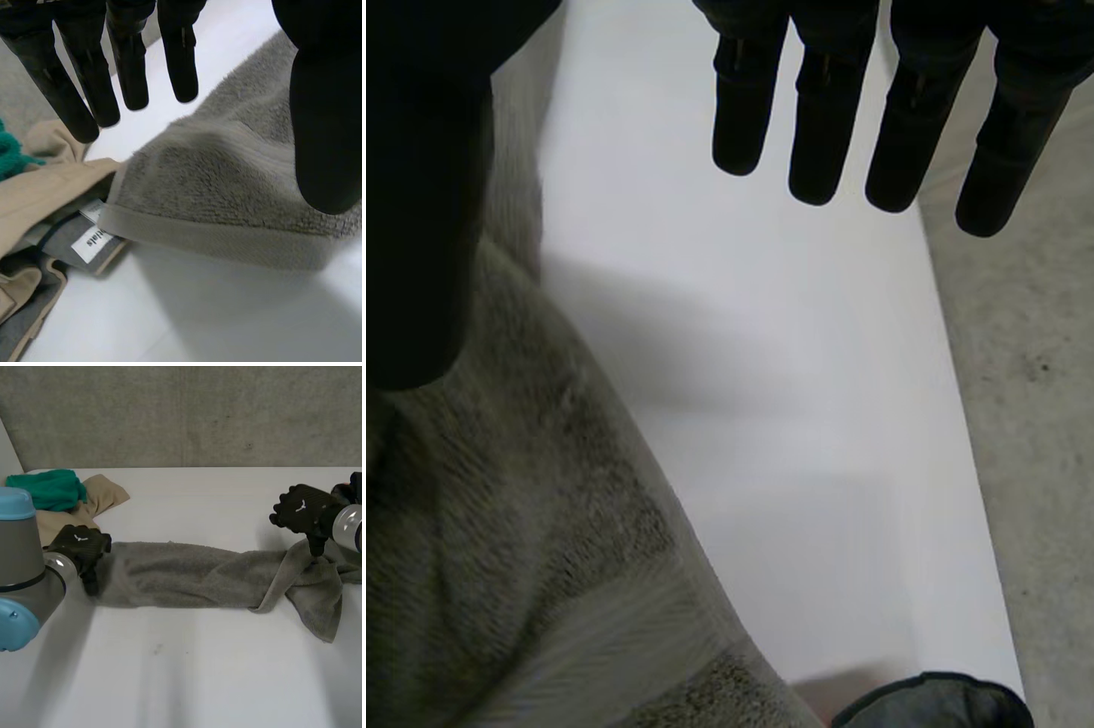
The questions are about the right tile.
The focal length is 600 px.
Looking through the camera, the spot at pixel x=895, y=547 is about 0.401 metres away.
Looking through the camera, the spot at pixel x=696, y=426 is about 0.299 metres away.
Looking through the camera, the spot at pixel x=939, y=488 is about 0.477 metres away.
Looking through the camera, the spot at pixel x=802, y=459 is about 0.348 metres away.
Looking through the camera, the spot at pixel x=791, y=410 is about 0.351 metres away.
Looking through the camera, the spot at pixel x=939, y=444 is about 0.498 metres away.
